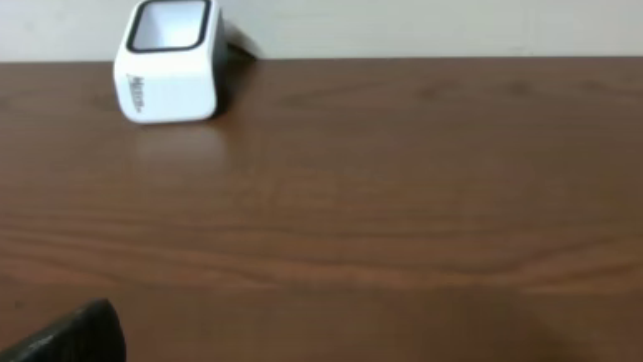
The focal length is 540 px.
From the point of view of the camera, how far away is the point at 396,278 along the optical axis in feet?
1.044

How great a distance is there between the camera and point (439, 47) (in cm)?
56.3

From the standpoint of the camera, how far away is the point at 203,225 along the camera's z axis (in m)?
0.383

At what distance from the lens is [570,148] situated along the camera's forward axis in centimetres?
40.0

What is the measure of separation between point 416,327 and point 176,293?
0.142 meters

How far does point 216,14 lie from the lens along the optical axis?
19.95 inches

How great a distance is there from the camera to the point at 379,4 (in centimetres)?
54.7

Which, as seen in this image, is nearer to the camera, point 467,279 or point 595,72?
point 467,279

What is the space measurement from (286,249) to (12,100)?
0.387 metres

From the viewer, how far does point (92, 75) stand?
610mm

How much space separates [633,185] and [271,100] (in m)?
0.323

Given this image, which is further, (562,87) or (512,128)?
(562,87)

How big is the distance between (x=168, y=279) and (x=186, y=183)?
100mm

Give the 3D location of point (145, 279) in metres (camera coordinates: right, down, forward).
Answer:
(-0.105, 0.059, 0.346)

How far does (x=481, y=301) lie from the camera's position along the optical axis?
295mm

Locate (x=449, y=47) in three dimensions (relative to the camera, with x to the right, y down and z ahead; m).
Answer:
(0.138, -0.144, 0.561)

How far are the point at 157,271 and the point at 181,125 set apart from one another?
18.5cm

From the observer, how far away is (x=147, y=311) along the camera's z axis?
32.4 centimetres

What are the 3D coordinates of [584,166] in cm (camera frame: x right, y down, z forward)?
(19.4, -1.0, 38.0)

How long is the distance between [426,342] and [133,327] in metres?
0.161

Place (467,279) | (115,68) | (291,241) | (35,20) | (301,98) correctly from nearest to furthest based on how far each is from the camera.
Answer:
(467,279) < (291,241) < (115,68) < (301,98) < (35,20)

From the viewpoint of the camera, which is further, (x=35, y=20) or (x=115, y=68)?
(x=35, y=20)

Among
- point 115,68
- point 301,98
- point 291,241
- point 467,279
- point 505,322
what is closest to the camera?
point 505,322
